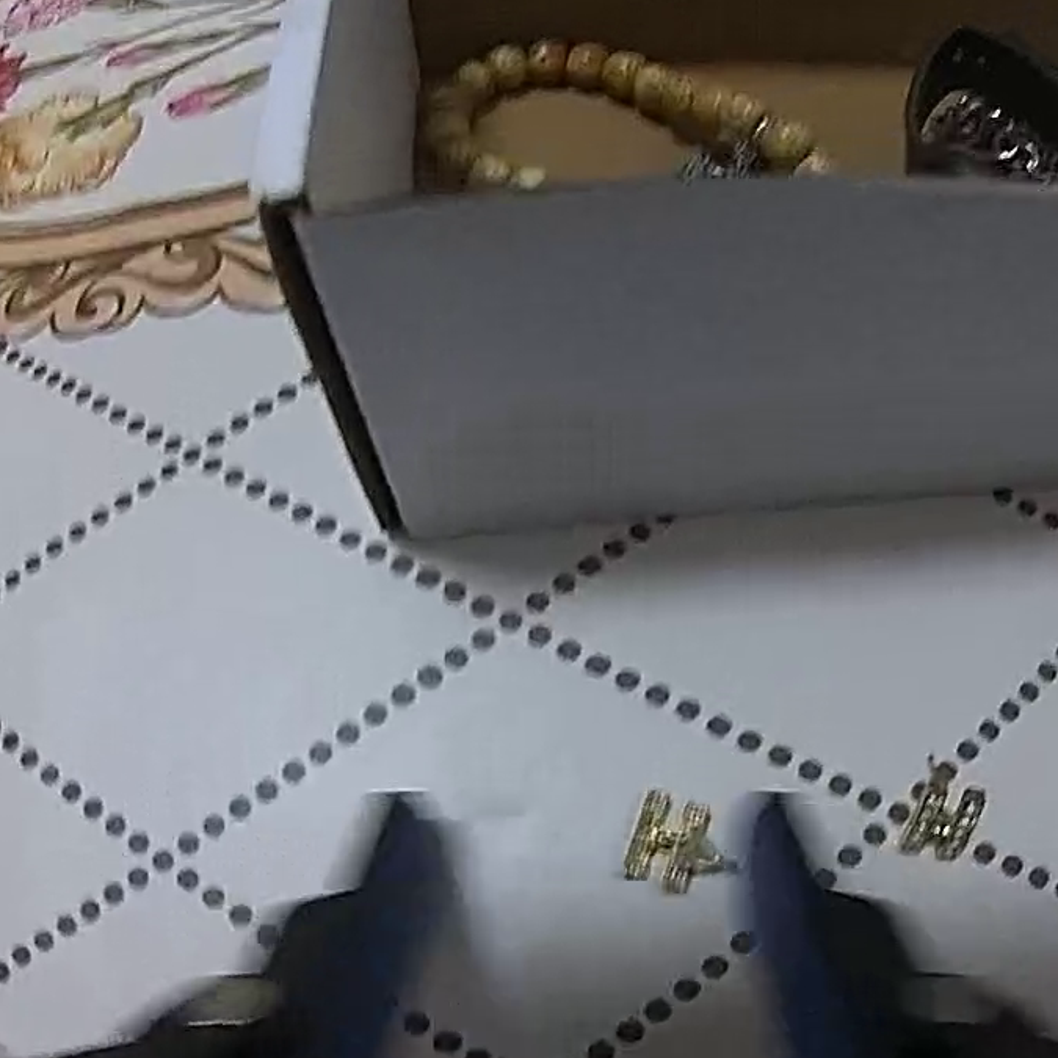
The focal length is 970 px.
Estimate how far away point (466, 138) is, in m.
0.17
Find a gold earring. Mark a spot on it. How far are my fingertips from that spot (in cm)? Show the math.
Where the fingertips would meet: at (577, 815), depth: about 13.1 cm
Gold earring: at (671, 836), depth: about 12.7 cm
Ahead = object depth - fingertip depth = 12.7 - 13.1 = -0.4 cm
Right of the fingertips: about 1.3 cm
Down from the fingertips: about 0.2 cm
Total distance = sqrt(ahead^2 + right^2 + down^2) = sqrt((-0.4)^2 + 1.3^2 + 0.2^2) = 1.4 cm
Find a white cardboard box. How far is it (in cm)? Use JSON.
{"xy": [887, 348], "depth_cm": 11.0}
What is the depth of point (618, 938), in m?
0.12
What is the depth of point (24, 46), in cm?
21.3
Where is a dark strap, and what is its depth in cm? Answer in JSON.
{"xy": [1044, 127], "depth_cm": 16.1}
